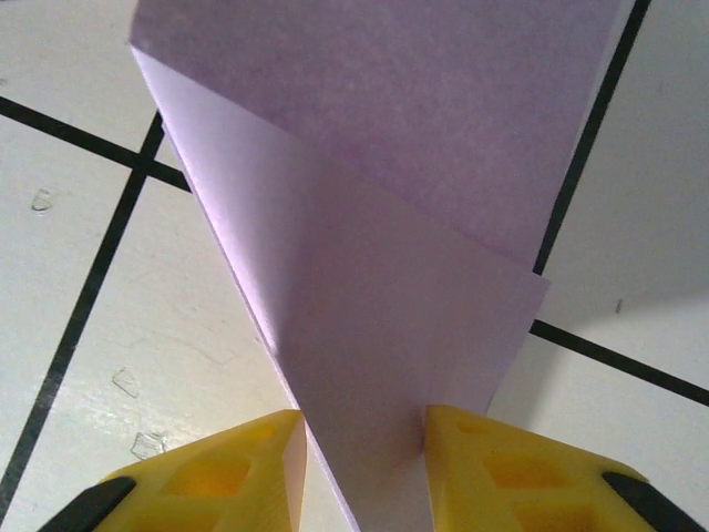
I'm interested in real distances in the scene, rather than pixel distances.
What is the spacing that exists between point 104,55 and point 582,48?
0.118 m

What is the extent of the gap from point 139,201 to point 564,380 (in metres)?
0.116

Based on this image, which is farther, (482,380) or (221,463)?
(482,380)

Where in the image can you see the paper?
(388, 222)

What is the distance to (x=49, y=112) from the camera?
10.3 cm

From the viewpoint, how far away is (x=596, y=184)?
11.3 centimetres

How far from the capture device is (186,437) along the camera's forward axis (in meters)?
0.106

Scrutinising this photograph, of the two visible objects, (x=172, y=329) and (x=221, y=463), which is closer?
(x=221, y=463)

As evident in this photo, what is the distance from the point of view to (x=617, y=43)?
0.112m

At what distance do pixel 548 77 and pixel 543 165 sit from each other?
2.2cm

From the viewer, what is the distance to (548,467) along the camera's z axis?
0.222 feet

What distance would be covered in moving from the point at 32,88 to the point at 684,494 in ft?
0.636

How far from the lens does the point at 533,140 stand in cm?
10.9

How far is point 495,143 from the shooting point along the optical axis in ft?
0.350

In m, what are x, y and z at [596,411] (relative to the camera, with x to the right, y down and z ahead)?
(0.063, 0.037, 0.114)

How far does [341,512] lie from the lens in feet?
0.361

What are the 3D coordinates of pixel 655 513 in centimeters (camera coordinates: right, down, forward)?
(3.7, 3.0, 5.4)
